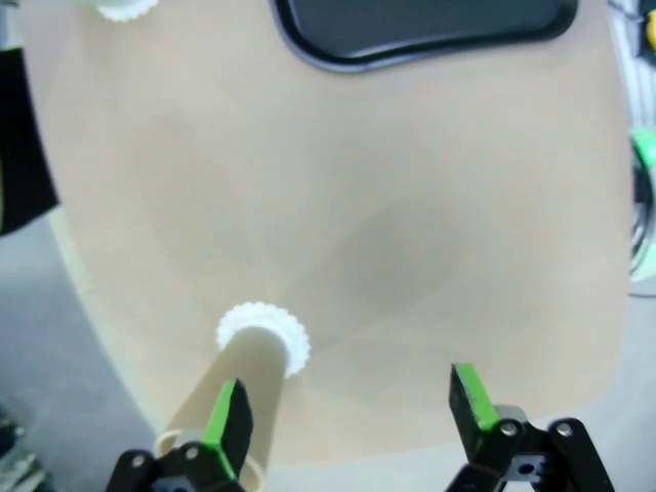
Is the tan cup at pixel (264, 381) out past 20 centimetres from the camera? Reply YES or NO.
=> YES
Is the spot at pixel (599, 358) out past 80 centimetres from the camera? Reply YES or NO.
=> NO
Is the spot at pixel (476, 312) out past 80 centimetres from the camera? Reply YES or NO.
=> NO
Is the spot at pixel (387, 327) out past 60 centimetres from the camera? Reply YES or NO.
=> NO
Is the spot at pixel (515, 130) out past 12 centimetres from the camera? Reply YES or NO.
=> YES
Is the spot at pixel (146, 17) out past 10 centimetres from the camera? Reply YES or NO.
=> YES
